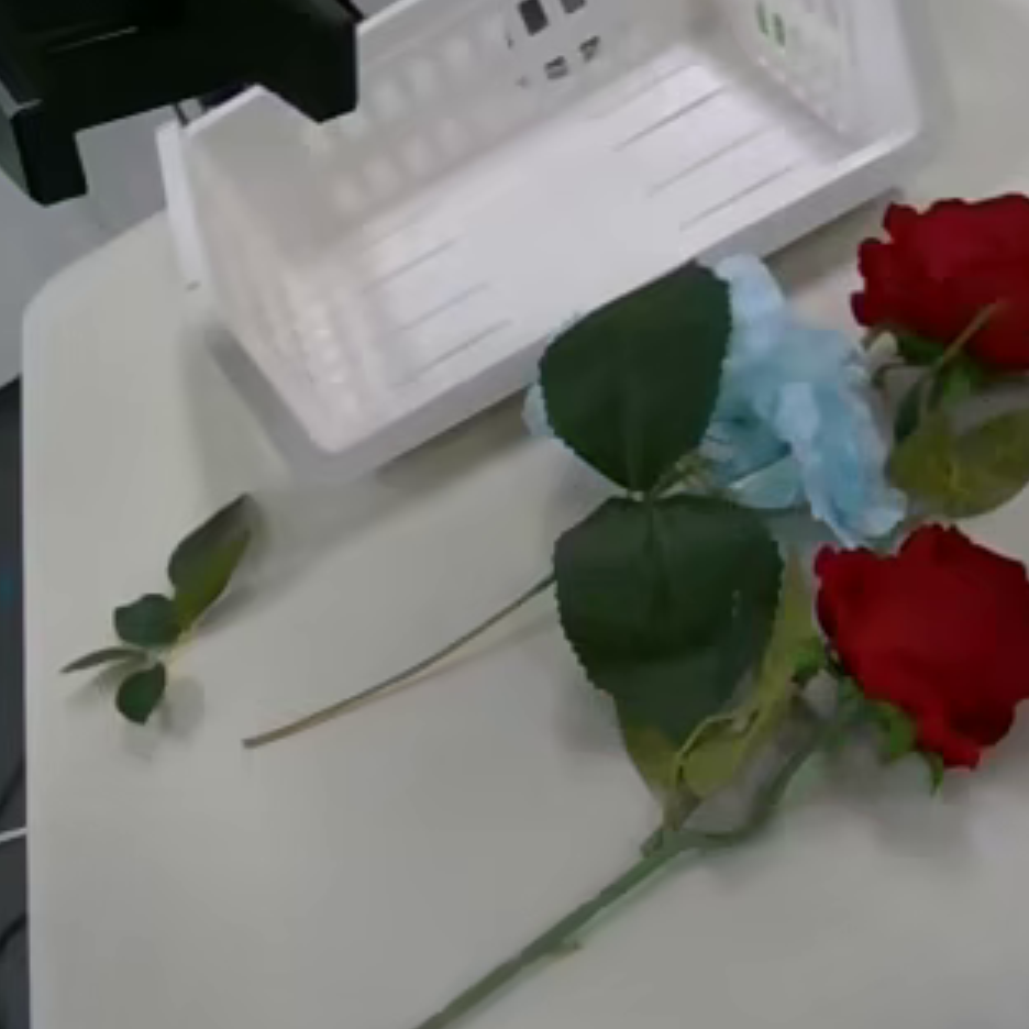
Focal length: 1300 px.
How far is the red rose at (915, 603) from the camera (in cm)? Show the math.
True size ≈ 7.2 cm
Endpoints: (860, 551), (1018, 700)
Size in the image = √((1018 - 860)² + (700 - 551)²) = 217 px
Depth = focal length · true size / size in the image = 1300 · 7.2 / 217 = 43.1 cm
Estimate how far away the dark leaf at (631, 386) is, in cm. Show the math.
True size ≈ 7.6 cm
Endpoints: (572, 446), (726, 292)
Size in the image = √((726 - 572)² + (446 - 292)²) = 218 px
Depth = focal length · true size / size in the image = 1300 · 7.6 / 218 = 45.3 cm
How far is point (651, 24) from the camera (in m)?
0.797
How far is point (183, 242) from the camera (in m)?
0.670
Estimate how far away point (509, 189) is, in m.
0.789
